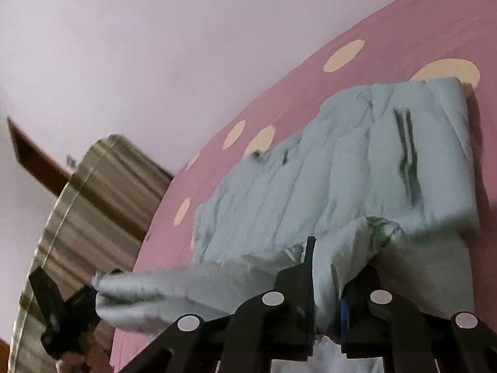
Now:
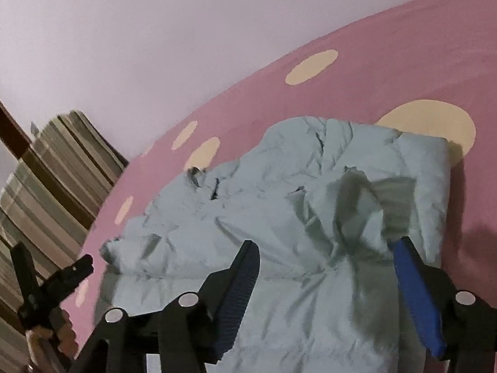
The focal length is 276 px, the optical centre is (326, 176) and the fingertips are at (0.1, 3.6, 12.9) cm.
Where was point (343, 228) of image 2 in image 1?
[407, 146]
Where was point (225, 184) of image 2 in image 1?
[294, 150]
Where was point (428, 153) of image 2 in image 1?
[448, 87]
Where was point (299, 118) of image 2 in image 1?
[347, 89]
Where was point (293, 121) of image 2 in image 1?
[343, 92]
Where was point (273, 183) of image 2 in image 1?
[338, 137]
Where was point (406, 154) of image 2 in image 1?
[434, 90]
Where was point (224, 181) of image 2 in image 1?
[292, 149]
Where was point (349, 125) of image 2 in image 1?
[388, 85]
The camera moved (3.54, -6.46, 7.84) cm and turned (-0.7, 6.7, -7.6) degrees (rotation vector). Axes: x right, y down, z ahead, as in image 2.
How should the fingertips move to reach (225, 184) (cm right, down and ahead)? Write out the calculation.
Match in image 1: (294, 150)
Lens distortion: small
Corrected for the turn = (294, 150) rotated by (0.7, -6.7, 7.6) degrees = (265, 140)
Parallax in y = 140 - 184 = -44 px
Pixels from centre = 140 - 176 = -36 px
Depth = (focal length × move down - pixels from centre × move ahead) / parallax = (276 × (-6.46) - (-36) × 7.84) / (-44) = (-1782.96 - (-282.24)) / (-44) = -1500.72 / (-44) = 34.1 cm
Right of the camera ≈ -13.1 cm
Down from the camera ≈ 1.0 cm
Offset = (right, down, depth) - fingertips = (-13.1, 1.0, 34.1) - (0.1, 3.6, 12.9) = (-13.2, -2.6, 21.2) cm
If I closed now, would that point be between the fingertips? no
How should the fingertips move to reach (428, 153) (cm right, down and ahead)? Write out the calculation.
Match in image 1: (448, 87)
Lens distortion: too large to triangulate
Depth ≈ 19.1 cm
Right of the camera ≈ 7.4 cm
Down from the camera ≈ -1.7 cm
Offset = (right, down, depth) - fingertips = (7.4, -1.7, 19.1) - (0.1, 3.6, 12.9) = (7.3, -5.3, 6.2) cm
If I closed now, would that point be between the fingertips? no
